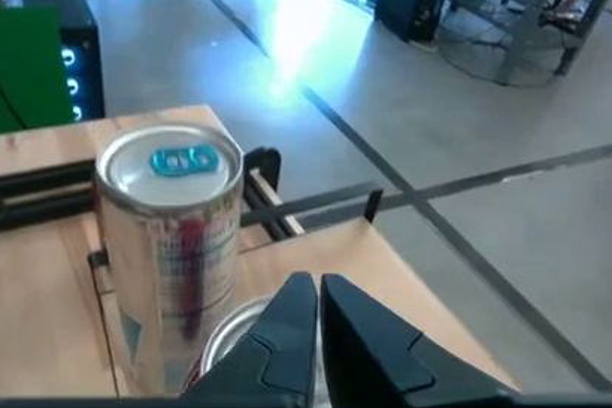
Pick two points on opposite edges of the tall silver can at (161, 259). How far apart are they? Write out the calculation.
Real size ≈ 4.9 cm
Opposite edges: (109, 259), (236, 259)
Apparent size = 236 - 109 = 127 px
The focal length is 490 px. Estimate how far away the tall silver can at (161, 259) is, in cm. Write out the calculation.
Distance from the camera = focal length · real size / apparent size = 490 · 4.9 / 127 = 18.9 cm
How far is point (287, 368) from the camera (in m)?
0.064
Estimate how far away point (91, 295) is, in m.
0.470
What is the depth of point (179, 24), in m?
3.151
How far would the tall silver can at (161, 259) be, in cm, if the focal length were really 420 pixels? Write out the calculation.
Distance from the camera = focal length · real size / apparent size = 420 · 4.9 / 127 = 16.2 cm
